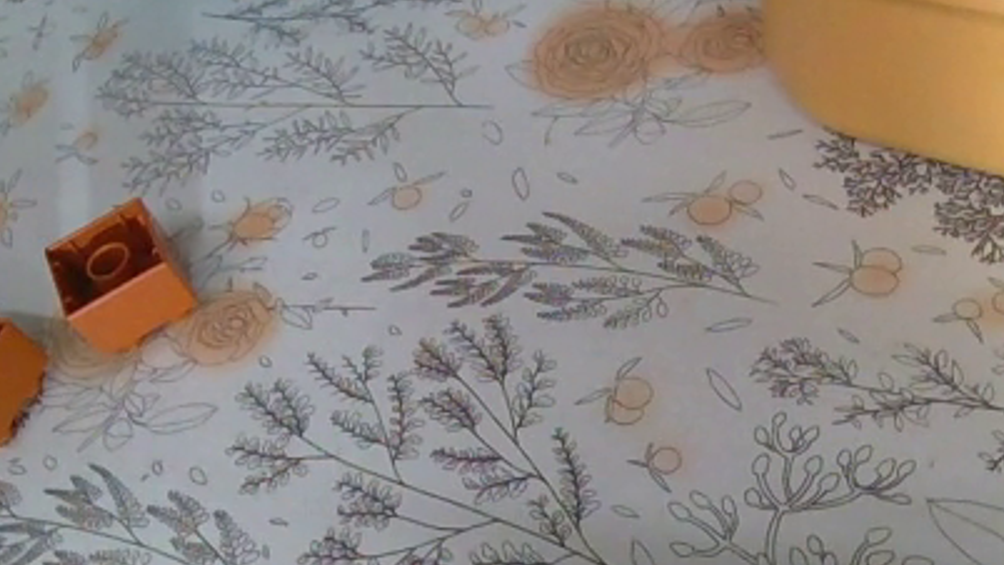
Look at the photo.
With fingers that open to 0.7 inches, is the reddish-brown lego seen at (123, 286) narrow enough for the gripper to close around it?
No

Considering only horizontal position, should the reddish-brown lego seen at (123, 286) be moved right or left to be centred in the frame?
right

